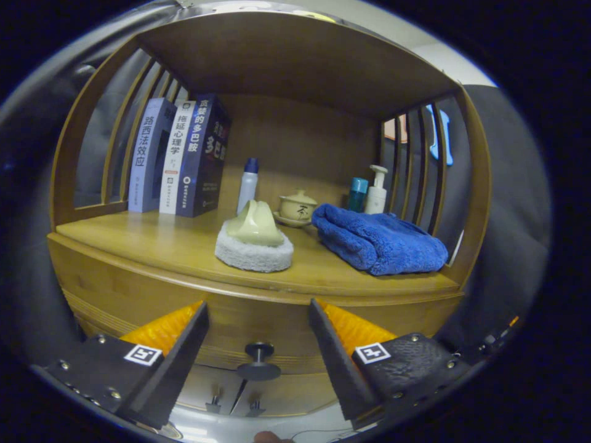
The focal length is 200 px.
When you look at this photo, can you tell me which of the two, the folded blue towel located at [380, 240] or the small lidded cup located at [297, 208], is positioned farther away from the camera that took it? Answer: the small lidded cup
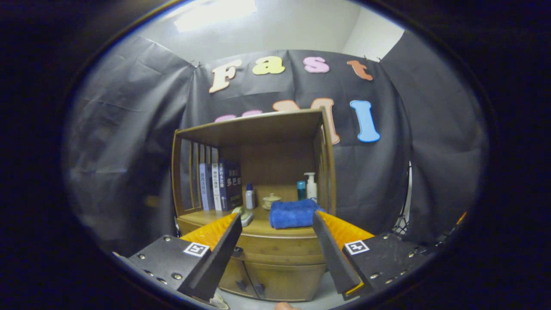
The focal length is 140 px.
When you look at this photo, can you tell me which of the two, the surface at [259, 96] or the tabletop located at [258, 226], is positioned farther away from the camera that took it? Answer: the surface at [259, 96]
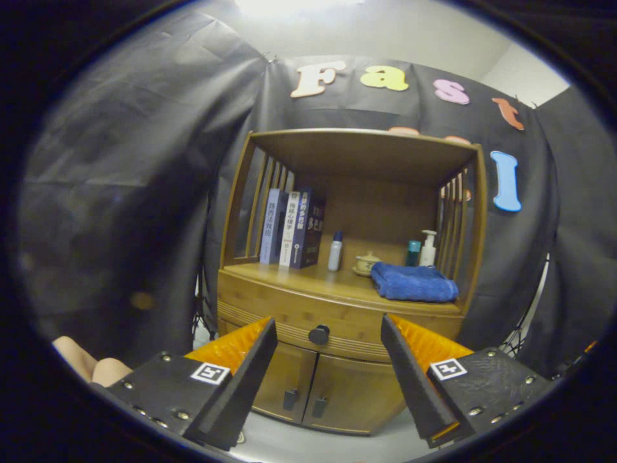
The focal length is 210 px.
When you look at this photo, can you tell me which of the two, the lidded cup located at [367, 262] or the folded blue towel located at [414, 283], is positioned farther away from the camera that took it? Answer: the lidded cup
